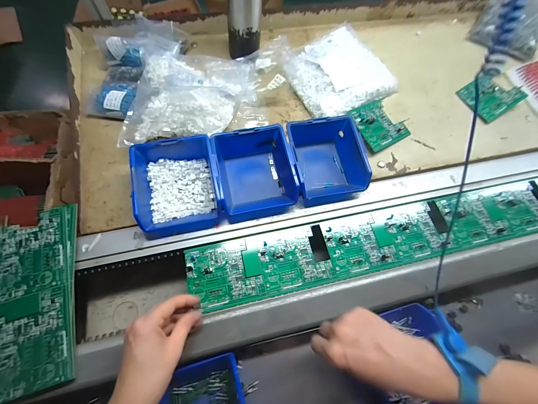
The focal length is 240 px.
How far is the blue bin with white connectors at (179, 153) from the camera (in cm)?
37.3
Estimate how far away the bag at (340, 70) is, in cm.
50.7
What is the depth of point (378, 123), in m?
0.477
